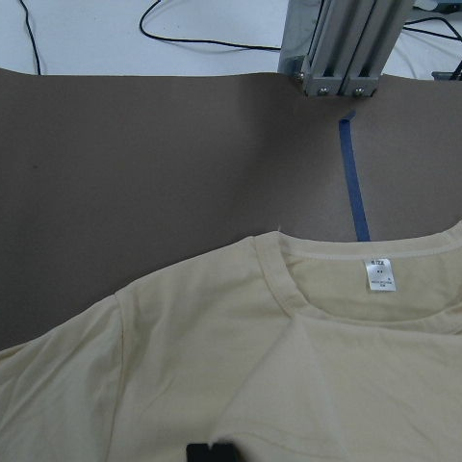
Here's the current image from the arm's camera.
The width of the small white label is 0.019 meters.
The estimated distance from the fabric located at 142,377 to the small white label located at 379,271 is 0.193 meters.
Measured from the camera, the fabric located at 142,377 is 0.304 meters away.
